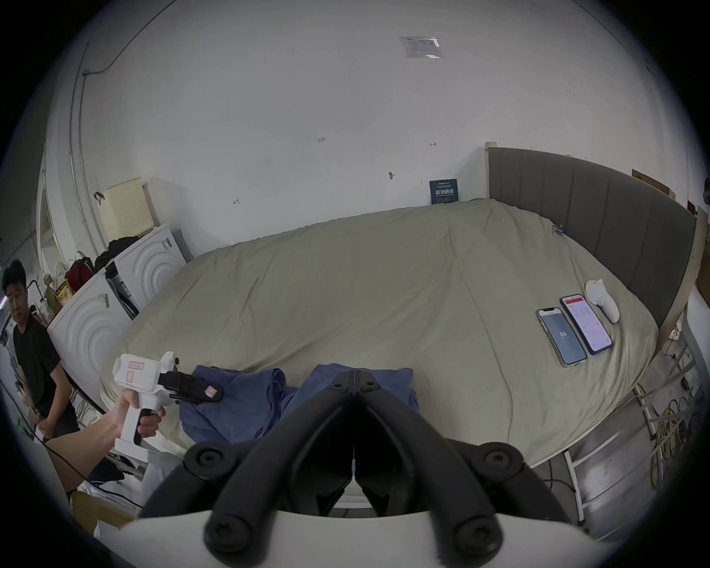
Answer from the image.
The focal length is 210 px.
farther from viewpoint the spot at 437,311 vs the spot at 504,261	spot at 504,261
the spot at 277,302 z distance from camera (inches)	21.6
the spot at 341,200 vs the spot at 192,361 nearer	spot at 192,361
